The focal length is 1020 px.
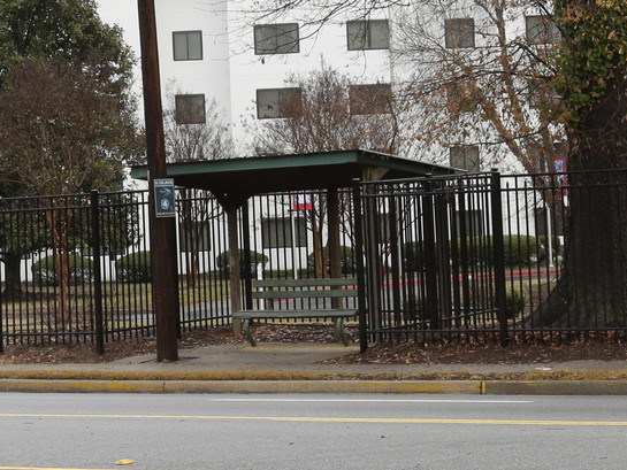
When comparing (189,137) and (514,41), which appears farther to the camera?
(189,137)

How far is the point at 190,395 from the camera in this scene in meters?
13.2

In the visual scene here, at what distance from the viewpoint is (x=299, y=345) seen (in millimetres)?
17041

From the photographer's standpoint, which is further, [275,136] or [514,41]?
[275,136]

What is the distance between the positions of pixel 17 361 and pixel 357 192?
617 centimetres

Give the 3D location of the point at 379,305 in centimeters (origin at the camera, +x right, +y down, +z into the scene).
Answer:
(97, 104, 1514)

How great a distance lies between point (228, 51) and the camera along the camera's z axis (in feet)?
163

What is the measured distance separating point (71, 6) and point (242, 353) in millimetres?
20287

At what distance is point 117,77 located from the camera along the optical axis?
113 feet

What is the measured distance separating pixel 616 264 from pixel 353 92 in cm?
1591

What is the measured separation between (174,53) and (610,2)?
38234 mm

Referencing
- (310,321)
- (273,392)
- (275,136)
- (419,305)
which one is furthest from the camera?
(275,136)

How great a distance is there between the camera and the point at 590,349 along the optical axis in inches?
548

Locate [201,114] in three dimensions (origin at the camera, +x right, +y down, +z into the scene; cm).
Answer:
(-496, -537, 4556)

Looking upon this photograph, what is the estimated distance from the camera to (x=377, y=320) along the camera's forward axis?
15.2 metres

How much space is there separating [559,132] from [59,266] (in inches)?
453

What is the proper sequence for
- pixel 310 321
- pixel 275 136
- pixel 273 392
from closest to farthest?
pixel 273 392
pixel 310 321
pixel 275 136

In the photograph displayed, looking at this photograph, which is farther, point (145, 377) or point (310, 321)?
point (310, 321)

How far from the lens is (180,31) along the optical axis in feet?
164

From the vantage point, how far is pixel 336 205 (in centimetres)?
1812

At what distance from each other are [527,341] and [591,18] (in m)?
4.71

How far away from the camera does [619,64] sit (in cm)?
1459

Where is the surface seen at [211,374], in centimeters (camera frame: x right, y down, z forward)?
(-139, 188, 1386)
